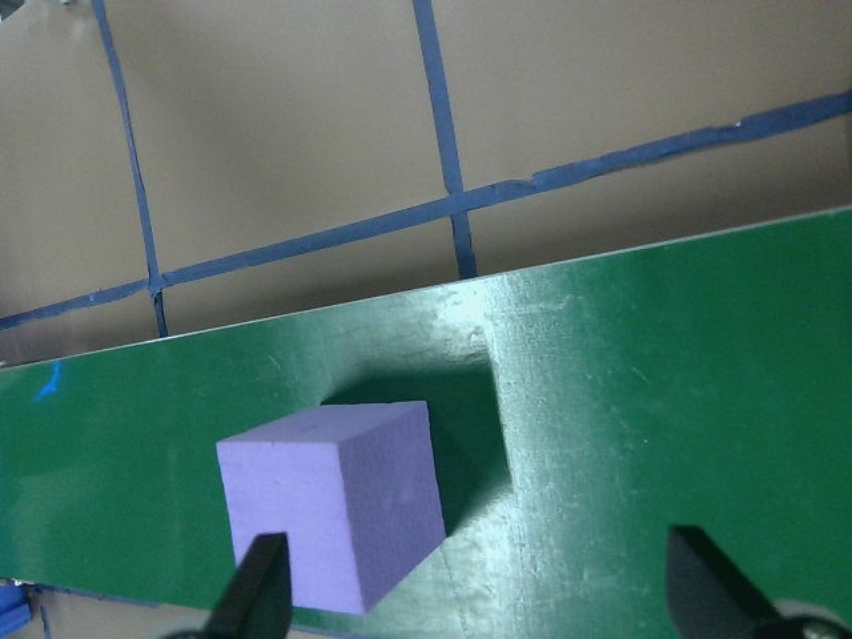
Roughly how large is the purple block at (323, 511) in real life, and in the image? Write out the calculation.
True size ≈ 8.2 cm
Edges: (230, 525), (438, 495)
Size in pixels = √((438 - 230)² + (525 - 495)²) = 210 px
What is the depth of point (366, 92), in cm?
33.4
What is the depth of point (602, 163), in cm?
27.7
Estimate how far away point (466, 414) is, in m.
0.247
